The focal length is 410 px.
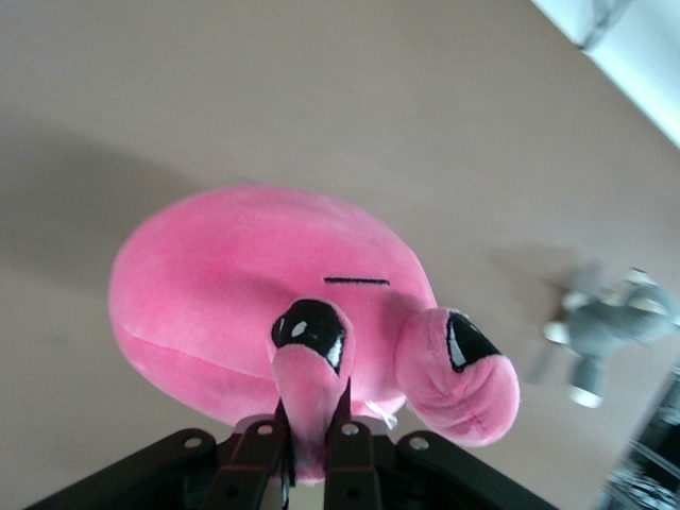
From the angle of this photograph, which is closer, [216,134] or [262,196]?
[262,196]

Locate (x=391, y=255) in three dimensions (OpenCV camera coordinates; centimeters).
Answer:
(2.4, -0.2, 21.0)

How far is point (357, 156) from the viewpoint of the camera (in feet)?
1.851

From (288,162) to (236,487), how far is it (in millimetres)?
476

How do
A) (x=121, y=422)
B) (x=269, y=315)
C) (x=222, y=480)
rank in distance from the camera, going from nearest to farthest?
(x=222, y=480)
(x=269, y=315)
(x=121, y=422)

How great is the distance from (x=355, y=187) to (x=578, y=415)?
32.01 inches

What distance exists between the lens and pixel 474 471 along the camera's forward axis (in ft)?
0.324

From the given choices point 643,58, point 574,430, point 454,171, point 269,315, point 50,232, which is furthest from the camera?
point 574,430

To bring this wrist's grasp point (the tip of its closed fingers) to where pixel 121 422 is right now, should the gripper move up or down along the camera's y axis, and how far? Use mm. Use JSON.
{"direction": "down", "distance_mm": 153}

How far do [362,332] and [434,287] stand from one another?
1.686ft

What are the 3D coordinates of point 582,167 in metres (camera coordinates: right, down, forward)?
(0.432, -0.166, 0.737)

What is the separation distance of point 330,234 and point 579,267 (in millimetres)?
769

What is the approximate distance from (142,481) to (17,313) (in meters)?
0.482

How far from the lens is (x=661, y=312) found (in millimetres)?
670

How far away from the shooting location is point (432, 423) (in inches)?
7.01

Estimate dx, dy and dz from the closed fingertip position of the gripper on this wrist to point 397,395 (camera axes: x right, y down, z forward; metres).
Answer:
(0.037, 0.003, 0.034)

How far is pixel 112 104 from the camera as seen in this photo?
0.438 m

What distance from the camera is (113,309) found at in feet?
0.621

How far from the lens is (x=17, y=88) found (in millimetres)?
404

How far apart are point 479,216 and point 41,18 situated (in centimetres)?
60.9

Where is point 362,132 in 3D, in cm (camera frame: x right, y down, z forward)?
(2.6, -17.2, 55.7)

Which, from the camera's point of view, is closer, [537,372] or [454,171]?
[454,171]

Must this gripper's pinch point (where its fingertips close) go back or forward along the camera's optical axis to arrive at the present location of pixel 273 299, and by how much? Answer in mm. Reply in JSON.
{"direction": "forward", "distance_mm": 22}

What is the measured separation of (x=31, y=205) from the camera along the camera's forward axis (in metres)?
0.435

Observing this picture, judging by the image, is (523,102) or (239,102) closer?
(239,102)

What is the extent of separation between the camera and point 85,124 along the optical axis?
434 mm

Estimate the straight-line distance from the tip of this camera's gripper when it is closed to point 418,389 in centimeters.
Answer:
4.6
